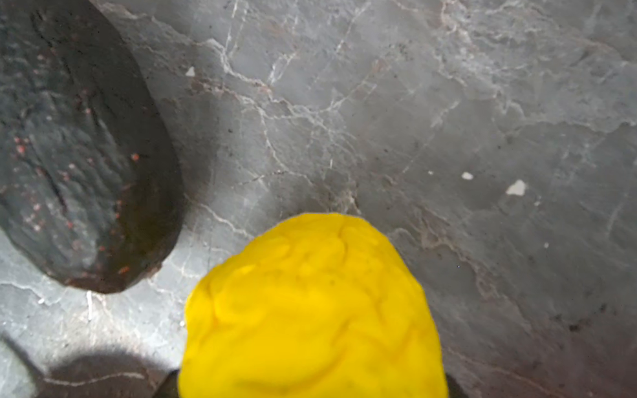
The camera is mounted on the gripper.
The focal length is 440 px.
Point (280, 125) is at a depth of 5.4 inches.
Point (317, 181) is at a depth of 5.5 inches.
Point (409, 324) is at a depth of 3.1 inches.
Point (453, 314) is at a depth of 5.7 inches.
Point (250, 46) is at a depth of 5.3 inches.
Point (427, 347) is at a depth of 3.2 inches.
